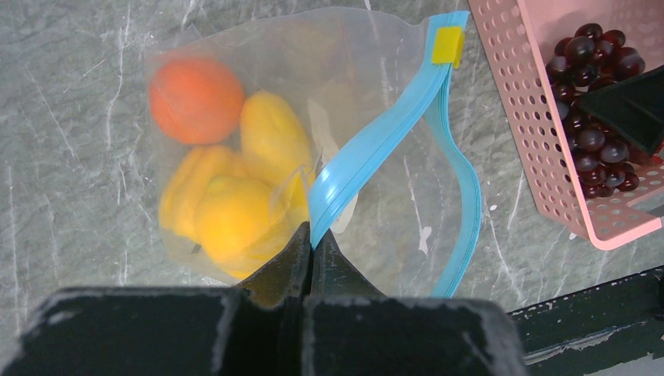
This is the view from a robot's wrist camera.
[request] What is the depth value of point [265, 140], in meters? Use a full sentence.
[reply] The distance from the camera to point [265, 140] is 0.267 meters.
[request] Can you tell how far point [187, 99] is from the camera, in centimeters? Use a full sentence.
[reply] Along the camera's viewing axis, point [187, 99] is 27.0 centimeters out.
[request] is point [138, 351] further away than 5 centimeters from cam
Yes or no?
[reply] no
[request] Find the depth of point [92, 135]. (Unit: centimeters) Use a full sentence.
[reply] From where the picture was taken, point [92, 135] is about 32.0 centimeters away.
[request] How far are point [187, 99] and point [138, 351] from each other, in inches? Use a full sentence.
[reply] Taking depth into account, point [187, 99] and point [138, 351] are 10.7 inches apart.
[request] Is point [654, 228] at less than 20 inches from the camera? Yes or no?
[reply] yes
